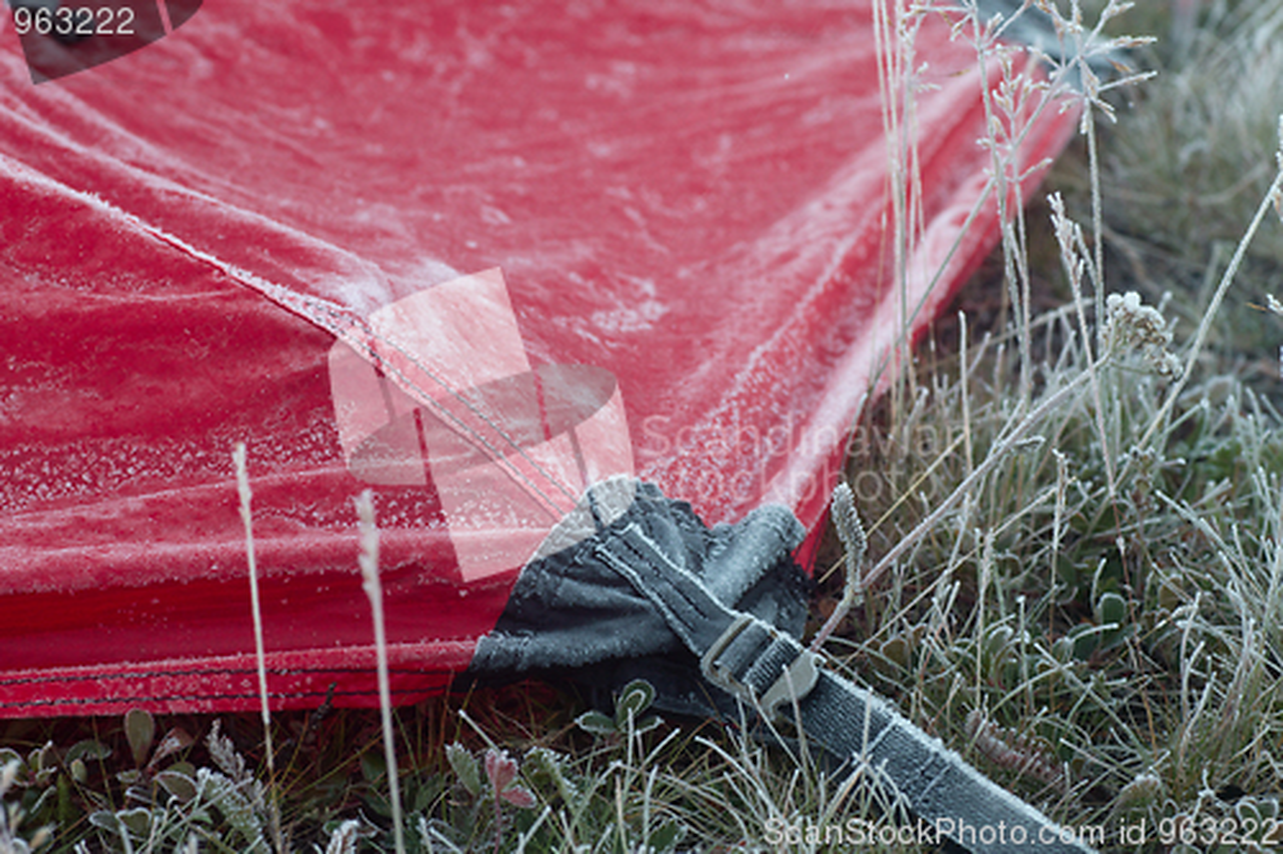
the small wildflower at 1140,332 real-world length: 3.2 cm
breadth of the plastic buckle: 2.6 cm
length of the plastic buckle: 3.7 cm
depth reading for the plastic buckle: 43.5 cm
